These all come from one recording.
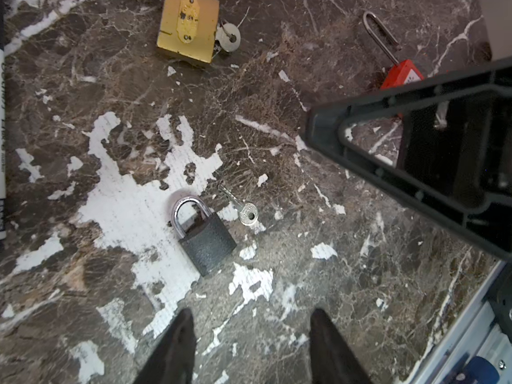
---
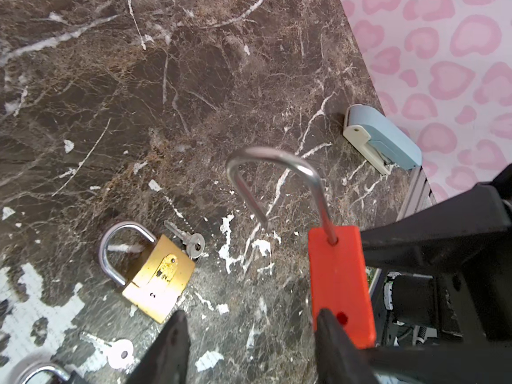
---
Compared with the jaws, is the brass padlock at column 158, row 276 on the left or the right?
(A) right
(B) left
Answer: (B)
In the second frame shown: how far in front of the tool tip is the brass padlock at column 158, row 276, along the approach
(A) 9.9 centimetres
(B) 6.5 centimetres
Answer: (A)
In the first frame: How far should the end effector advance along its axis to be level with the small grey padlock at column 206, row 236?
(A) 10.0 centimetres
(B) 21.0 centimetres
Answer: (A)
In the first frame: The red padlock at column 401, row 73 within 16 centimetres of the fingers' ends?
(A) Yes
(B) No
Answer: (B)
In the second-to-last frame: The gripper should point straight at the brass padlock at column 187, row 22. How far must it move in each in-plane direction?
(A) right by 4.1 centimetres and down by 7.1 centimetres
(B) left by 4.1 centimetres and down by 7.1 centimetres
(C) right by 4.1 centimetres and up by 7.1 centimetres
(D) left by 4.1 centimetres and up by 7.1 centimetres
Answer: (D)
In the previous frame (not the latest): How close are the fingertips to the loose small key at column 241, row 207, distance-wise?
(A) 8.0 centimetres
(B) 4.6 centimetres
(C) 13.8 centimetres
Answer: (C)
